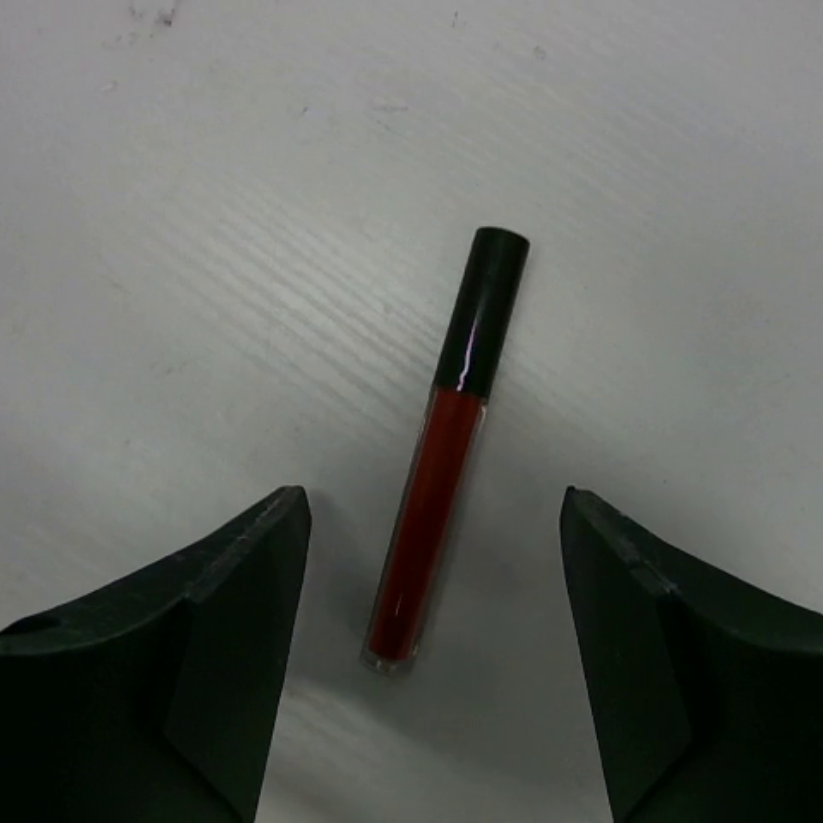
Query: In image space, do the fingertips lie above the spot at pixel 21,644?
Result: yes
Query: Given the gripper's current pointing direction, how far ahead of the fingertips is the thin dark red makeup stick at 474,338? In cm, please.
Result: 2.9 cm
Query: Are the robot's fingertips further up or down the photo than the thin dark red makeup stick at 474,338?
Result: down
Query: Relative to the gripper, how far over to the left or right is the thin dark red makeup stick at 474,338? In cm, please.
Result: right: 0.9 cm
